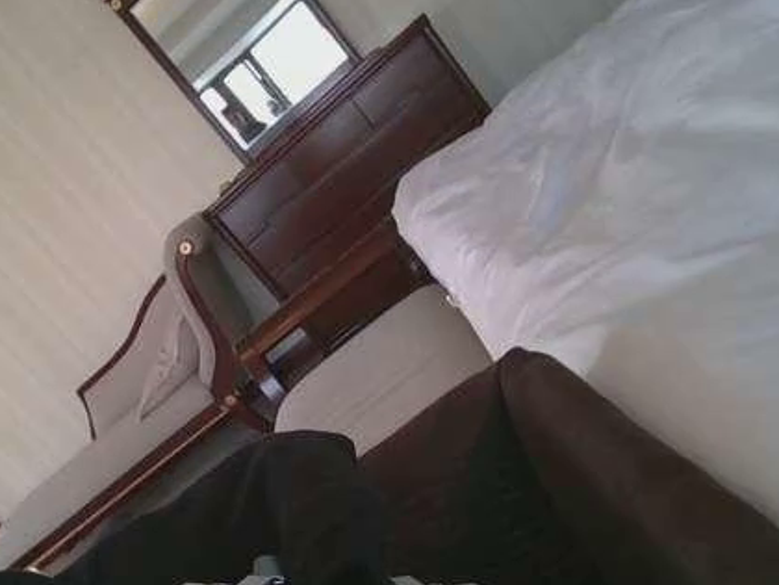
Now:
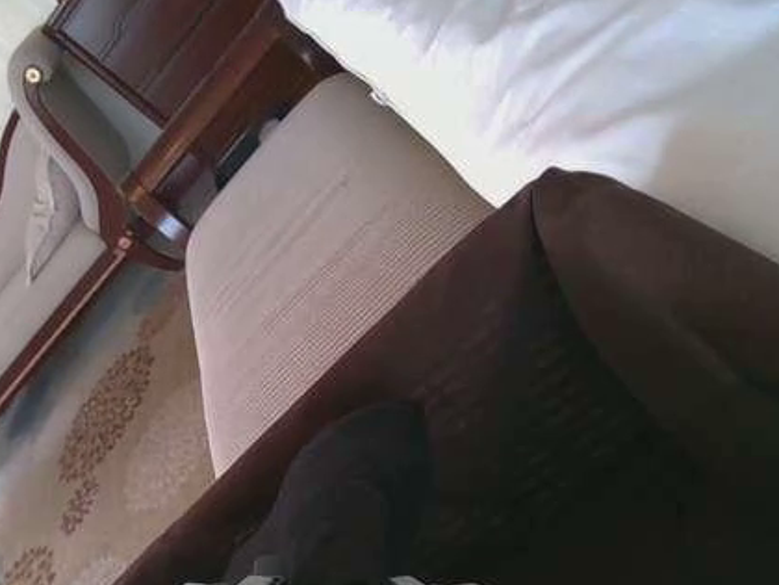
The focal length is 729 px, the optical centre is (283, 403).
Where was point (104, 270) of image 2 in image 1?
[208, 420]
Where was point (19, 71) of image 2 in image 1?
[175, 243]
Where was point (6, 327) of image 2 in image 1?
[110, 455]
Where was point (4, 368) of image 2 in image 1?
[97, 493]
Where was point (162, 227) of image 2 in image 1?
[264, 386]
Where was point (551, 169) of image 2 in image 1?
[519, 349]
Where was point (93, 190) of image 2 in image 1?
[213, 349]
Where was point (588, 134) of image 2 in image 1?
[562, 335]
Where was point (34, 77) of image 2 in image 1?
[186, 249]
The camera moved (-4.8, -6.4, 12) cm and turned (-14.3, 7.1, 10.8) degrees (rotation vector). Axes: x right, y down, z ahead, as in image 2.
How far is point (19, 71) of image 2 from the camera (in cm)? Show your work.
Same point in image 1: (175, 243)
Lens distortion: small
Without the rotation = (175, 243) rotated by (14.3, -7.1, -10.8) degrees = (16, 65)
Parallax in y = 65 − 71 = -6 px, too small to triangulate
Depth ≈ 238.5 cm
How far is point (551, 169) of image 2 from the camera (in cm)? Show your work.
Same point in image 1: (519, 349)
Lens distortion: small
Without the rotation = (519, 349) rotated by (14.3, -7.1, -10.8) degrees = (401, 127)
Parallax in x = 401 − 551 = -150 px
Pixels from centre = 401 − 283 = 118 px
Depth = (focal length × move right − pixels from centre × move ahead) / parallax = (729 × (-4.8) − 118 × 12) / (-150) = (-3499.2 − 1416) / (-150) = -4915.2 / (-150) = 32.8 cm
